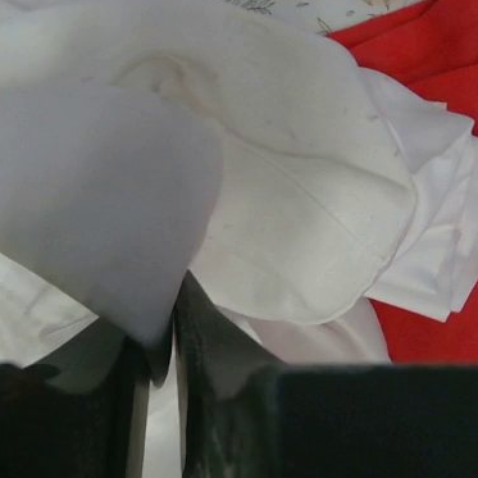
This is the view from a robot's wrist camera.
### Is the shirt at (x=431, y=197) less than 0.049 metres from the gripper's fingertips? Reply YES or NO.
NO

